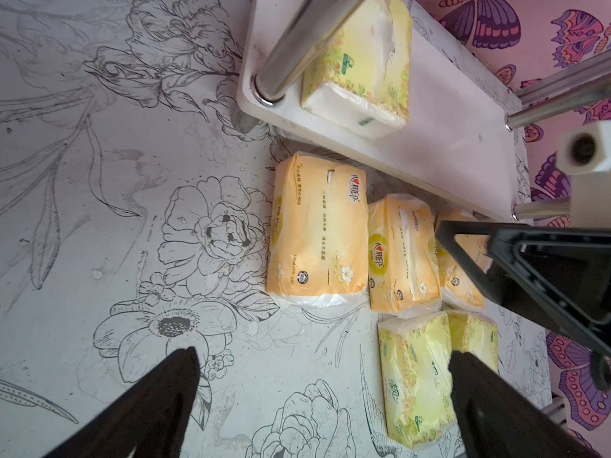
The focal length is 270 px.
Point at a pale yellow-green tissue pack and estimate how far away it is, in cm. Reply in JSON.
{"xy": [357, 80], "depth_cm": 21.8}
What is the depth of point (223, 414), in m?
0.228
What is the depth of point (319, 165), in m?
0.270
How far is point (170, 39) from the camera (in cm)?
24.7
